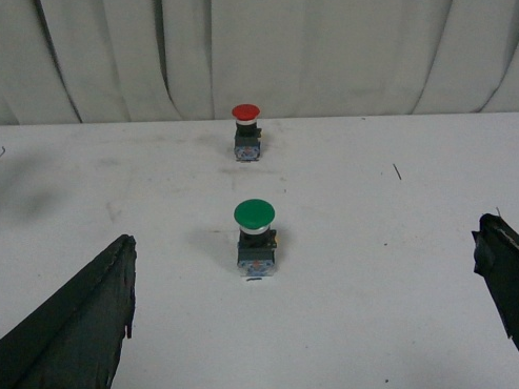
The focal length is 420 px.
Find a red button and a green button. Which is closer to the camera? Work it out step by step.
Red button: pixel (245, 111), depth ≈ 57.2 cm
Green button: pixel (254, 213), depth ≈ 38.3 cm
Compare the depths: 38.3 < 57.2
Closer: green button
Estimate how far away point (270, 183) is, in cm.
55.5
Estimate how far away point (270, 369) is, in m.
0.34
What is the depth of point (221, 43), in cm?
61.6
